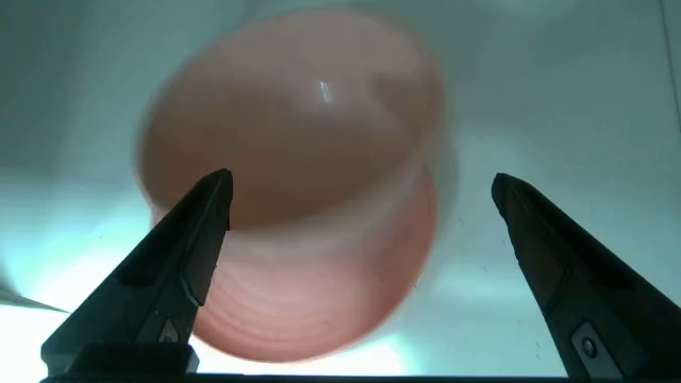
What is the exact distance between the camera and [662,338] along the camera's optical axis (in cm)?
6.4

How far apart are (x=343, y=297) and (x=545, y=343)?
10.9 cm

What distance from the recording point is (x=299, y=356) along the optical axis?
0.186m

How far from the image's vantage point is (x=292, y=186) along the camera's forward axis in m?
0.242

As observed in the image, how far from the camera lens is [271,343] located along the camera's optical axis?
191 millimetres

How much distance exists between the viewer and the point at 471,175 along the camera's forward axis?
23.3cm

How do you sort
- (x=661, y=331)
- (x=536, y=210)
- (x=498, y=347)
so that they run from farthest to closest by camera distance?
(x=498, y=347) > (x=536, y=210) > (x=661, y=331)

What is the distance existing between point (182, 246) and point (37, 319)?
0.234m

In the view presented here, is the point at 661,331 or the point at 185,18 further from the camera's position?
the point at 185,18

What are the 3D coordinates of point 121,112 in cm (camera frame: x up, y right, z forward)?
(7.0, -19.6, 31.0)

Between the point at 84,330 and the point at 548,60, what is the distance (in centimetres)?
31.7

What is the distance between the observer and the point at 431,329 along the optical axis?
0.193 metres

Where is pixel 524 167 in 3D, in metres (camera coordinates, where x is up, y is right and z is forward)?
(0.015, 0.122, 0.230)

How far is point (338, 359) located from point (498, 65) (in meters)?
0.242

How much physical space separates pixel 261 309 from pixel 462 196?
14.3cm

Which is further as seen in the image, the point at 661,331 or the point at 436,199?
the point at 436,199

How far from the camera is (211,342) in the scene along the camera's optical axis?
0.654ft

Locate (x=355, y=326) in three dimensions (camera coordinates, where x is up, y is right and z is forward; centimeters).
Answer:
(-7.5, 0.9, 19.1)

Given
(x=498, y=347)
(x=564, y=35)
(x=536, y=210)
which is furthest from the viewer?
(x=564, y=35)

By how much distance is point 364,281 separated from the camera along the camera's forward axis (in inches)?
7.99

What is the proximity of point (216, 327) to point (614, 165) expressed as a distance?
0.265 m

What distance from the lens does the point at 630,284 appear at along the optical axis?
0.074 m

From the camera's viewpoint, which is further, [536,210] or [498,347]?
[498,347]
